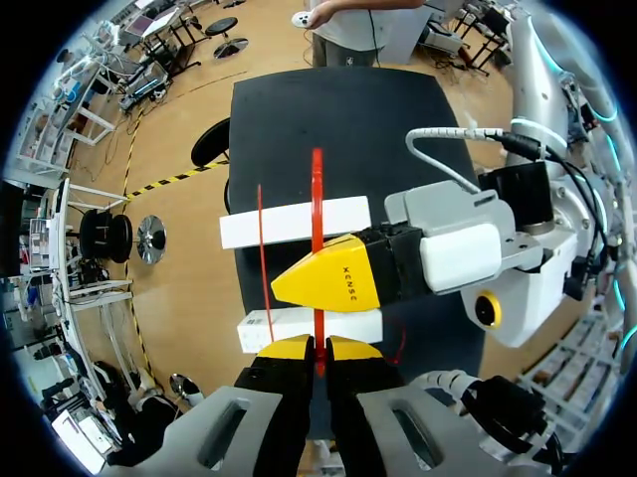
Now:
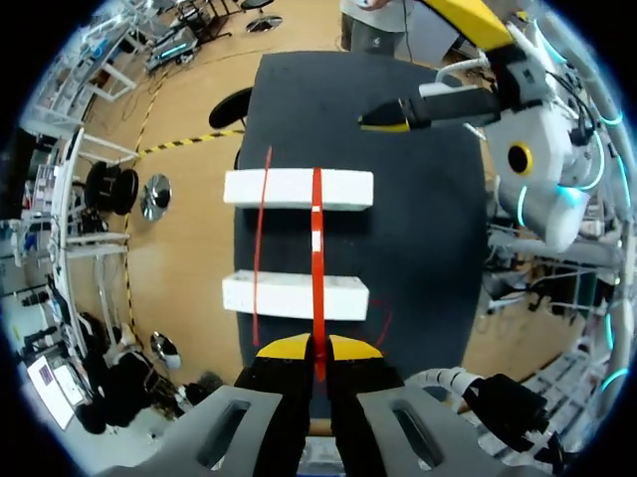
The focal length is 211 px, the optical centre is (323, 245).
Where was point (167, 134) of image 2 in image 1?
[152, 174]
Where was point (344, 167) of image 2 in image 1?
[338, 195]
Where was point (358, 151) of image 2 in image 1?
[347, 172]
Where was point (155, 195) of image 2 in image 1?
[151, 237]
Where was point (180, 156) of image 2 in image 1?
[169, 195]
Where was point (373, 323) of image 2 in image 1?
[390, 343]
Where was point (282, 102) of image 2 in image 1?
[261, 133]
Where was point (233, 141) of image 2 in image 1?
[219, 173]
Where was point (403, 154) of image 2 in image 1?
[392, 166]
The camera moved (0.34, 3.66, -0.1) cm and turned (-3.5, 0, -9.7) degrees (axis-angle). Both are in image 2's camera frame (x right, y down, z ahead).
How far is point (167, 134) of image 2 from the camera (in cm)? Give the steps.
Same point in image 1: (152, 174)
Lens distortion: too large to triangulate
Depth ≈ 119.3 cm
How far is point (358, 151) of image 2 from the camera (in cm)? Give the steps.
Same point in image 1: (347, 172)
Lens distortion: too large to triangulate
Depth ≈ 46.9 cm
